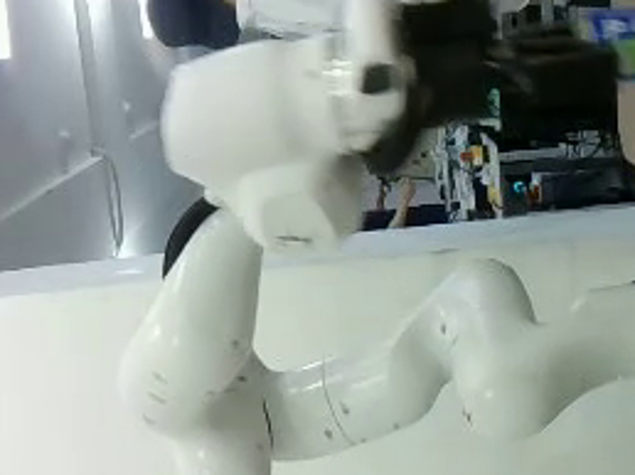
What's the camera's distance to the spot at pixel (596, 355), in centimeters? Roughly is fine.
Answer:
94 cm, roughly.
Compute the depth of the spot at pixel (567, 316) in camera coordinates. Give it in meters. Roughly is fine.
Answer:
That's 0.97 m.
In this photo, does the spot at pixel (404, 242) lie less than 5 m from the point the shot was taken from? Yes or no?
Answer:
yes
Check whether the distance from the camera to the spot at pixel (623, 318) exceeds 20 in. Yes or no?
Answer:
yes
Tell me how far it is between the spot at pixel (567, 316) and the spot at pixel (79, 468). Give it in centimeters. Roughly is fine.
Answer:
It comes to 151 cm.
